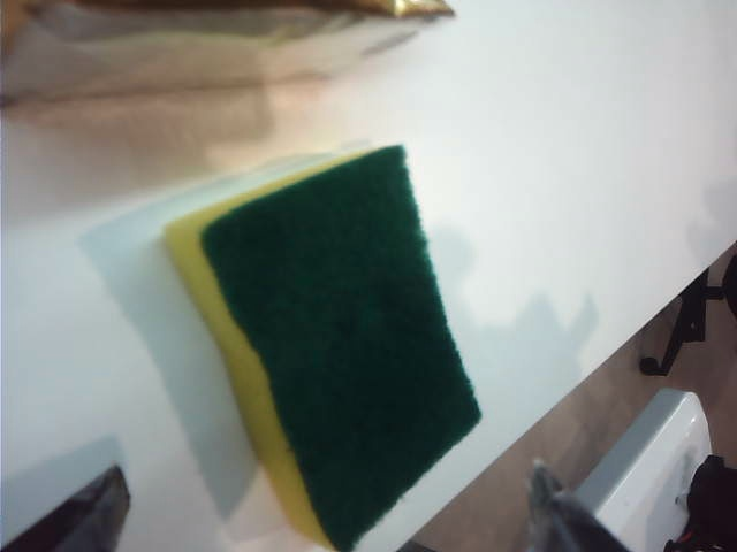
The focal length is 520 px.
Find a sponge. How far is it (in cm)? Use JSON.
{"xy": [305, 270], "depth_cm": 13.8}
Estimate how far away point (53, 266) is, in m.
0.126
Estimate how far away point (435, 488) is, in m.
0.217
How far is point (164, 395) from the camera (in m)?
0.144
